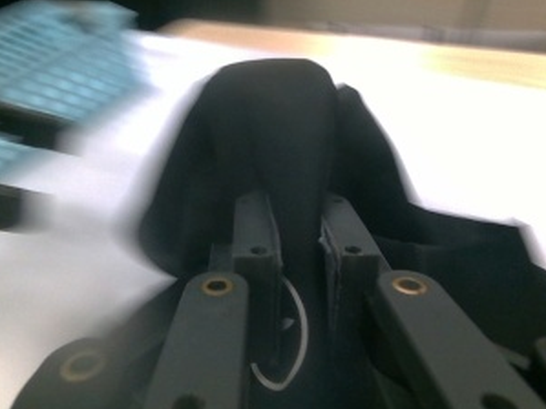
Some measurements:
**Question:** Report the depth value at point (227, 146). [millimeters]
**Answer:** 140

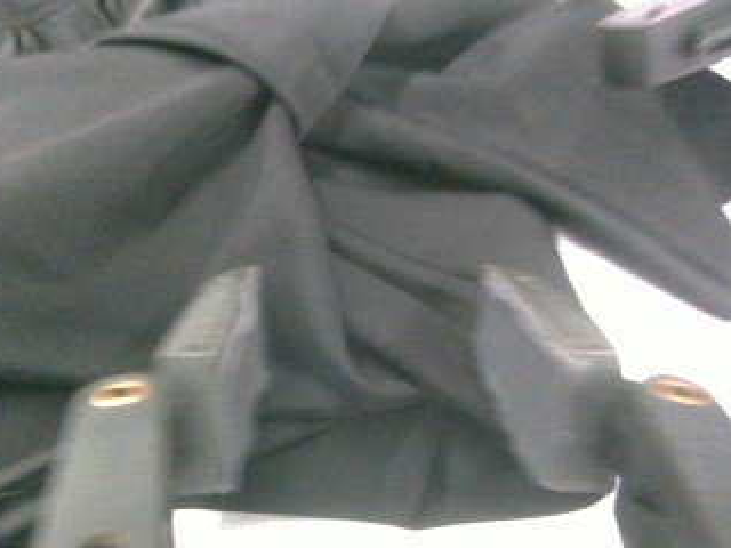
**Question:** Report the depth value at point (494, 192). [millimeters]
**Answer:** 165

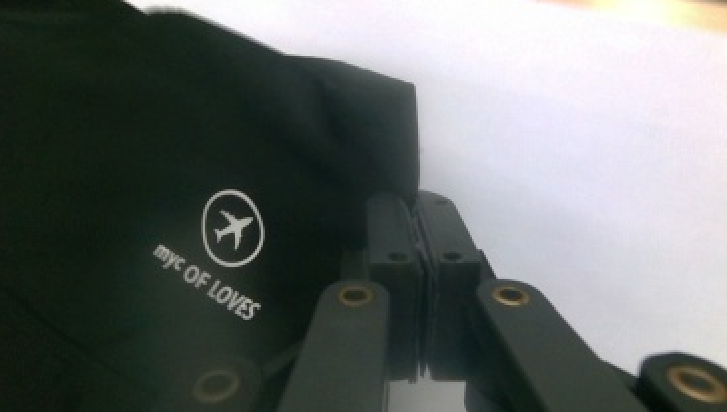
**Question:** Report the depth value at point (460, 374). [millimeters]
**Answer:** 84

